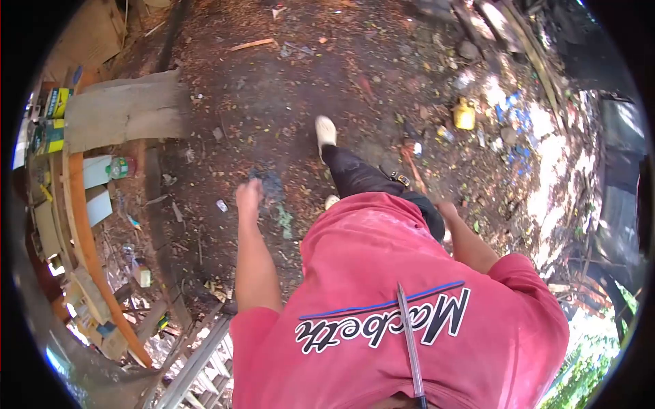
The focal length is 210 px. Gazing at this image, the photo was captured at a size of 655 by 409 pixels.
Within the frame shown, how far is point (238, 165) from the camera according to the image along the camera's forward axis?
4.075ft

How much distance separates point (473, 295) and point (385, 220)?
0.800 ft

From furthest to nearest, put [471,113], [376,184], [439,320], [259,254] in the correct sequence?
[471,113], [376,184], [259,254], [439,320]

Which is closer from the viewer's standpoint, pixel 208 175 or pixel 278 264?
pixel 208 175

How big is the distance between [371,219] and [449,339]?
0.276m

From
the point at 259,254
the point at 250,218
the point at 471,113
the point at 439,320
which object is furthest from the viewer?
the point at 471,113

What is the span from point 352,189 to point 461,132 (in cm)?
127.7

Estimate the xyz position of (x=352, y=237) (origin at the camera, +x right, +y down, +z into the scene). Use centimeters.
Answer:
(3.4, 5.3, 35.3)

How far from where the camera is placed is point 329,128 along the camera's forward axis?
3.822 feet

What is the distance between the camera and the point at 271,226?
4.461ft

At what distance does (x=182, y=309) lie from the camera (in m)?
1.342

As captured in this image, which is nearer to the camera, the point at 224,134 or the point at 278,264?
the point at 224,134

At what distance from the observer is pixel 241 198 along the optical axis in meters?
0.534

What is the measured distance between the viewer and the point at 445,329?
5.78 inches

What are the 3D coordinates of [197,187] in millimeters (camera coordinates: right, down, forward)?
(-941, -128, 1231)

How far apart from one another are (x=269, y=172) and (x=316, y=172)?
0.302 m

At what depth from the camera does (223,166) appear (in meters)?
1.221

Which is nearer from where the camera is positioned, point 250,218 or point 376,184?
point 250,218

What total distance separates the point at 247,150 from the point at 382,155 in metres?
0.864

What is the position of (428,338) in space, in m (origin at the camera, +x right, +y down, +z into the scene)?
(0.087, 0.120, 0.148)

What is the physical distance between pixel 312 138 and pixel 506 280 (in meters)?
1.229

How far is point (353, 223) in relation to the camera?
40.4cm

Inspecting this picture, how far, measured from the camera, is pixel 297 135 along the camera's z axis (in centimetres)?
123.6
